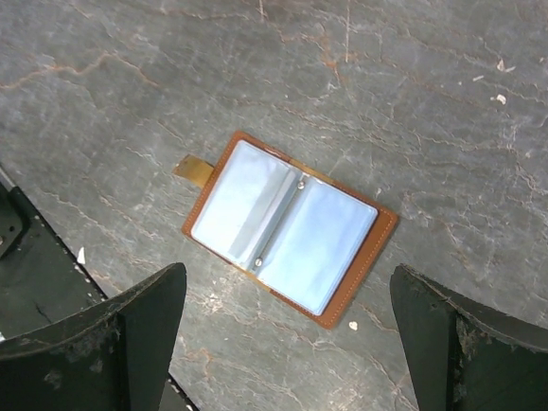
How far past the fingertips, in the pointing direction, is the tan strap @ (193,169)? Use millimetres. 170 millimetres
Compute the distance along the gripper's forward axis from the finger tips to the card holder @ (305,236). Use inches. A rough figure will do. 4 inches
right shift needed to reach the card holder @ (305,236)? Yes
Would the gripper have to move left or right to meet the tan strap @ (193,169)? Left
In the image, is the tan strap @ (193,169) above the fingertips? Yes
